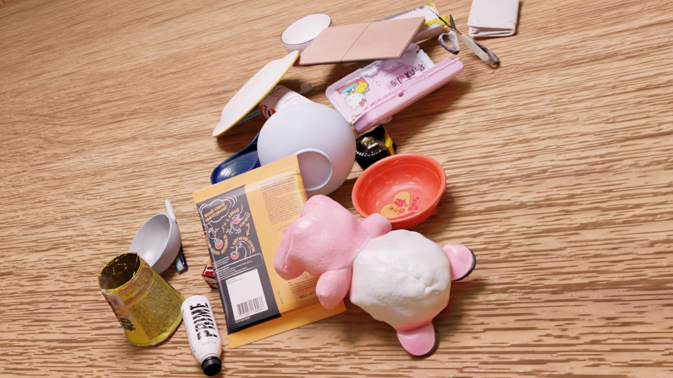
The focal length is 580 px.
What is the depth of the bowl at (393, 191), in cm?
79.7
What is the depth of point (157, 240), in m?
0.90
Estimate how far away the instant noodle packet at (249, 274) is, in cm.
77.5
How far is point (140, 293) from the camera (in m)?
0.76
